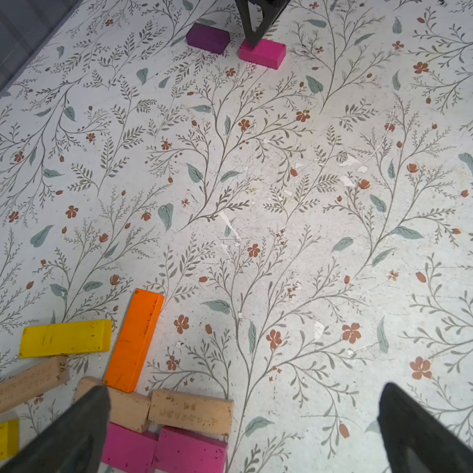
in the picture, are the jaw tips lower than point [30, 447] no
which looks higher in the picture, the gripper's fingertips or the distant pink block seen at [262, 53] the distant pink block seen at [262, 53]
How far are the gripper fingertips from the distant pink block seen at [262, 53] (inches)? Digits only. 15.8
